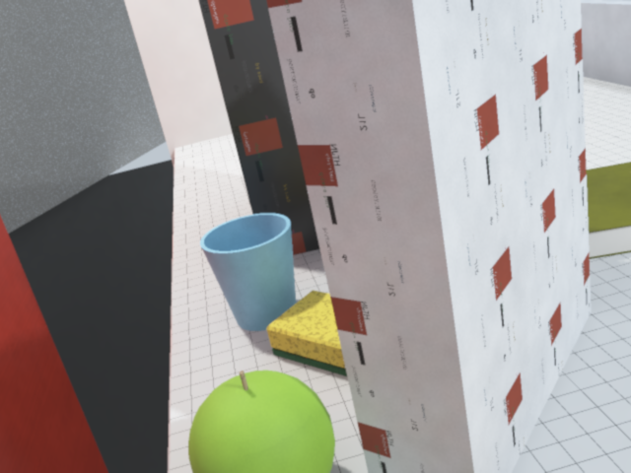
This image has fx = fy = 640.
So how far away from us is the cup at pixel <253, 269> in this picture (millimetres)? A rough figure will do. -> 474 millimetres.
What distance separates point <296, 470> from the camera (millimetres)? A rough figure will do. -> 299 millimetres.
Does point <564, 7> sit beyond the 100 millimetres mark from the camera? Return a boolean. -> True
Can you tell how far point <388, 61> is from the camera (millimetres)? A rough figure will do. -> 221 millimetres.
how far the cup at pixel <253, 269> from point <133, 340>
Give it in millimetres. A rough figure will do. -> 2084 millimetres.
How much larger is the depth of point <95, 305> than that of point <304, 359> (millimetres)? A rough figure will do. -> 2320 millimetres.
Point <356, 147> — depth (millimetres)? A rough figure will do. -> 244 millimetres.
